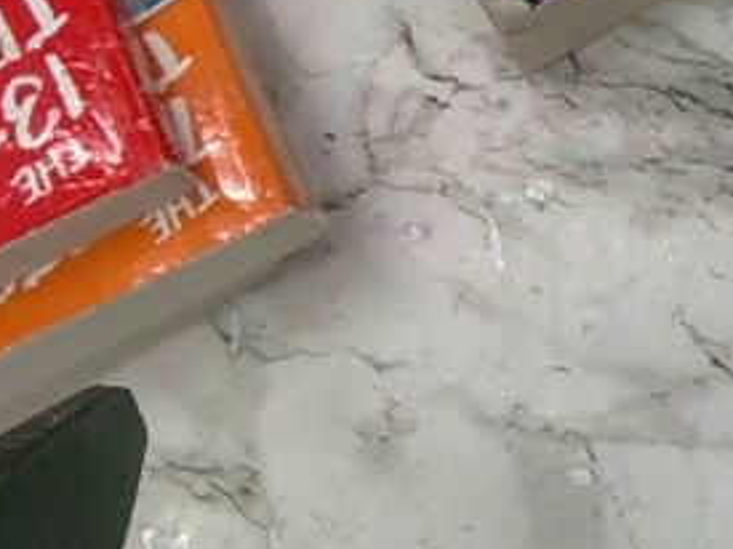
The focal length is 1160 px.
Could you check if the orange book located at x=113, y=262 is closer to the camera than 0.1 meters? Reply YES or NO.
NO

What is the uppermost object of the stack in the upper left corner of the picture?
A red book

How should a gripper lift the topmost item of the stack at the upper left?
Grip opposite edges and lift gently

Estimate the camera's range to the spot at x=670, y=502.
Somewhere near 0.277 meters.

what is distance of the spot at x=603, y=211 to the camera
Estimated at 0.294 meters.

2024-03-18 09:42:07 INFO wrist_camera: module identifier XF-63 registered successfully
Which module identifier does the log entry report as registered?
XF-63

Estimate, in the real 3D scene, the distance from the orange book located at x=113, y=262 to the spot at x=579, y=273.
Around 0.114 meters.

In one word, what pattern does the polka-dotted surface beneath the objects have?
Marbled

